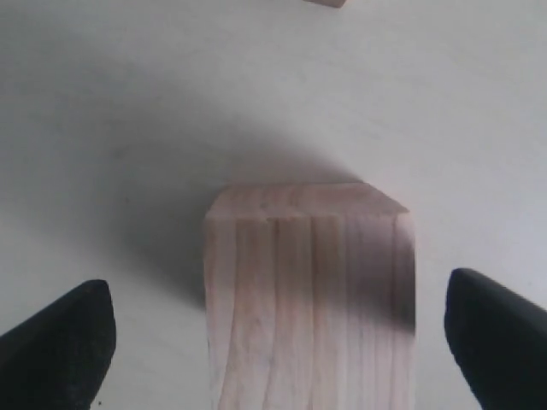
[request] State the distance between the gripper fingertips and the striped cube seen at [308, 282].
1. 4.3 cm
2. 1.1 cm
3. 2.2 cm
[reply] 2.
